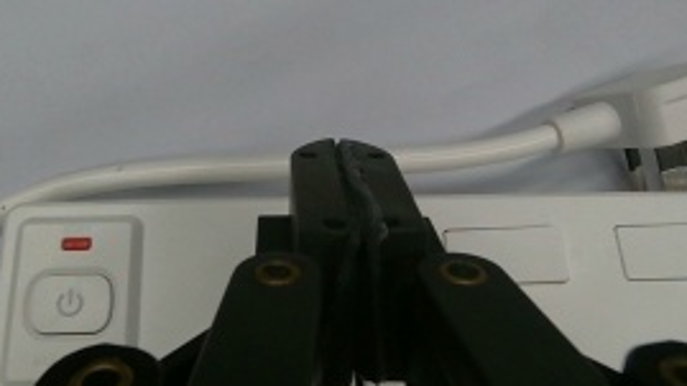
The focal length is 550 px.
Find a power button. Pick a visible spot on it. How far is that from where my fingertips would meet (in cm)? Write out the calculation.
Where the fingertips would meet: at (349, 216), depth ≈ 11.2 cm
Power button: at (70, 300), depth ≈ 12.4 cm
Forward = object depth − fingertip depth = 12.4 − 11.2 = 1.2 cm
Right of the fingertips ≈ -6.2 cm
Down from the fingertips ≈ 2.0 cm
Total distance = √(forward² + right² + down²) = √(1.2² + (-6.2)² + 2.0²) = 6.6 cm
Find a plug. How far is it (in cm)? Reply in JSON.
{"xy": [675, 100], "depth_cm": 14.0}
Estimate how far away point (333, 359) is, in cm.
8.0
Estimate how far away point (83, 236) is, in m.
0.129
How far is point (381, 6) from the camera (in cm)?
18.6
